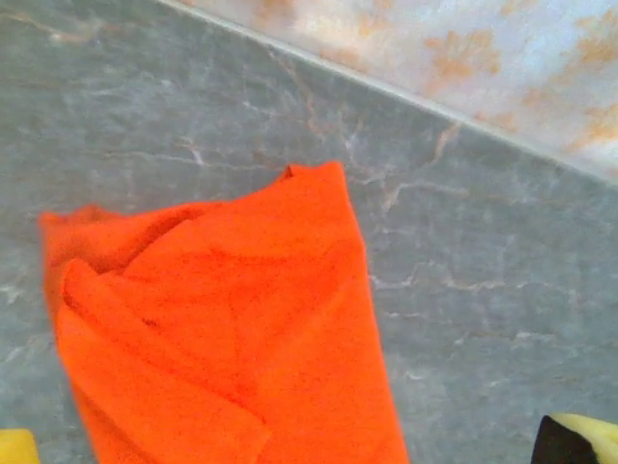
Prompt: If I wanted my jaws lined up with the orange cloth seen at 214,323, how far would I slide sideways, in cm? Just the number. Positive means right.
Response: -4.0

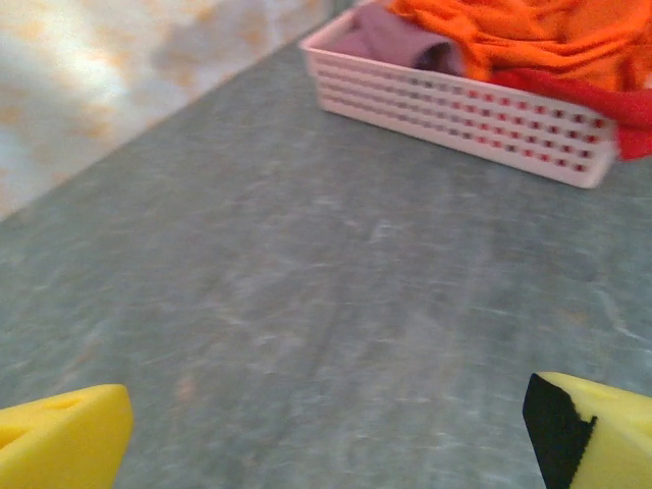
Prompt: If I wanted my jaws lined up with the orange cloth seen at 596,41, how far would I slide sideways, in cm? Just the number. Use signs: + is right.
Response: 23.5

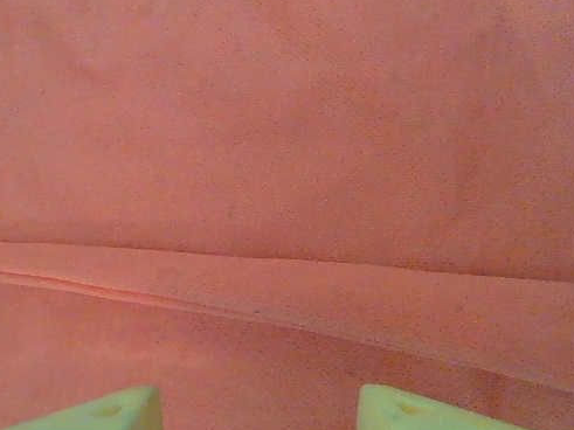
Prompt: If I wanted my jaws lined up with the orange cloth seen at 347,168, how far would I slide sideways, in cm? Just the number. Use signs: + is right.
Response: 3.0

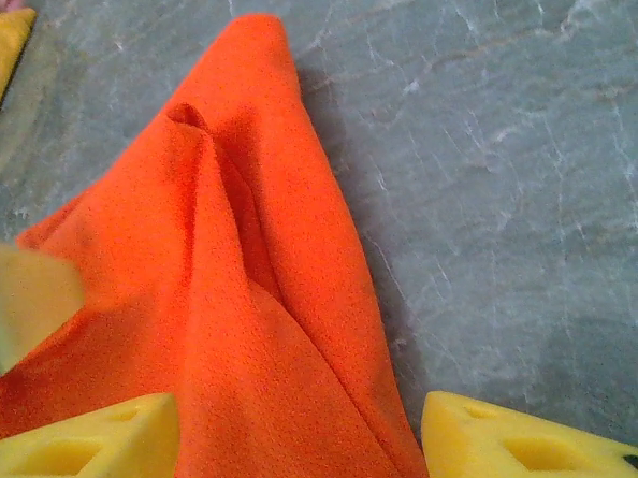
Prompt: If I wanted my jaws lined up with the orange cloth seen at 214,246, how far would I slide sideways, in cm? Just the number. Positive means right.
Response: -3.0

